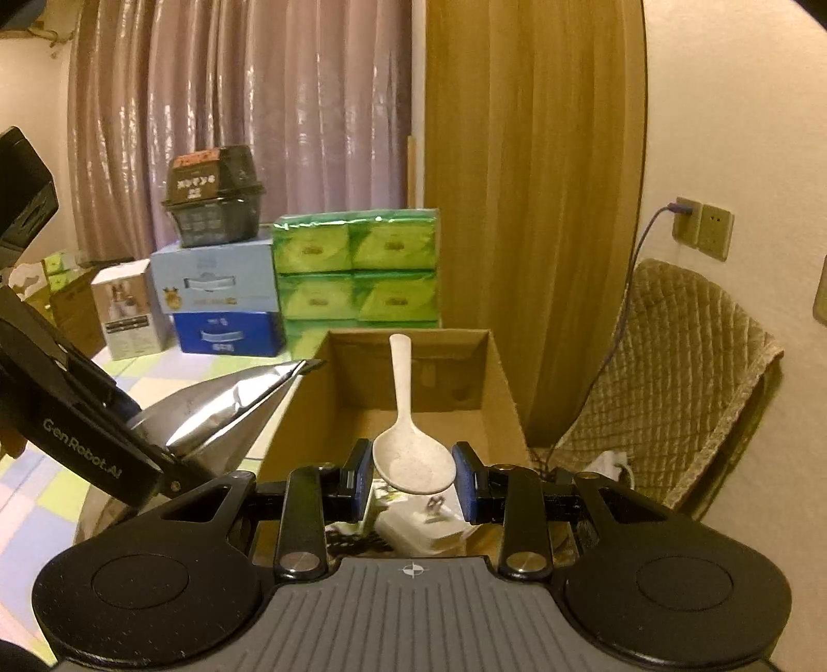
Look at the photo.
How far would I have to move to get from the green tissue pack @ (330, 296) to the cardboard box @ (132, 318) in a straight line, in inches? 17.4 inches
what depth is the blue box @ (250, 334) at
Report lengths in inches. 26.1 inches
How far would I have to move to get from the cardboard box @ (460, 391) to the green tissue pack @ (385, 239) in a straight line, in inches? 9.8 inches
